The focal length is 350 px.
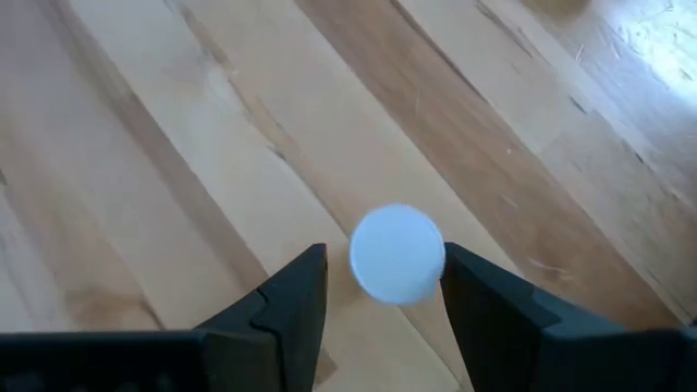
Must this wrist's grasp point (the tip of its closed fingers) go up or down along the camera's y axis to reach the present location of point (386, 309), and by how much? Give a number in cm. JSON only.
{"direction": "down", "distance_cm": 3.1}

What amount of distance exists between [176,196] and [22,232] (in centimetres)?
6.3

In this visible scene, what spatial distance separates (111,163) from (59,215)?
0.097ft

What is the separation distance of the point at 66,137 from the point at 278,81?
96 mm

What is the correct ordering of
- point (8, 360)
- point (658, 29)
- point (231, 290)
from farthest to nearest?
point (658, 29)
point (231, 290)
point (8, 360)

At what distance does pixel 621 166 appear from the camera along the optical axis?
0.179 metres

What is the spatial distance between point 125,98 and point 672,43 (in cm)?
28.7

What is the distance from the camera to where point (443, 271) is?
101 mm

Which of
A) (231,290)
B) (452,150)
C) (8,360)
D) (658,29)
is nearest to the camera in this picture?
(8,360)

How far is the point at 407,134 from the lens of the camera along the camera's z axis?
170 millimetres

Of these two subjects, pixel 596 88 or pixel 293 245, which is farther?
pixel 596 88

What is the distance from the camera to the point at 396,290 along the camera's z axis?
0.304ft

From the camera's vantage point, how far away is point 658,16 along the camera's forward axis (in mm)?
198

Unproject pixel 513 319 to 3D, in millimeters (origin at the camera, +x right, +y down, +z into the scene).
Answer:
(30, 23, 66)

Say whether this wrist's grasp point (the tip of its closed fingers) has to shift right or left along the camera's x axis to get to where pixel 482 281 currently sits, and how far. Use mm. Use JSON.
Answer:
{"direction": "right", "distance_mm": 18}

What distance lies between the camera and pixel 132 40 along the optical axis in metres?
0.165

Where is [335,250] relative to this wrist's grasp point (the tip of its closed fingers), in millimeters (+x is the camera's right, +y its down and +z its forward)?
(-19, 6, 48)

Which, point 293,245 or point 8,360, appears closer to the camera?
point 8,360

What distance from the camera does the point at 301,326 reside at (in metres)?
0.071

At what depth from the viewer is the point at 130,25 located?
0.166 m

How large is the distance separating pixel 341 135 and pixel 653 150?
163 millimetres

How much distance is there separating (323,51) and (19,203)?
149 mm

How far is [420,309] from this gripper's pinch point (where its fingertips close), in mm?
60

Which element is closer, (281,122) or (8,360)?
(8,360)

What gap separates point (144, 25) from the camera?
0.547 feet

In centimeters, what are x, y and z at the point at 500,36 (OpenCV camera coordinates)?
(7.7, -8.5, 18.5)

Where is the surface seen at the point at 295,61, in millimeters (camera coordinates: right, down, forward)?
(-29, -66, 171)
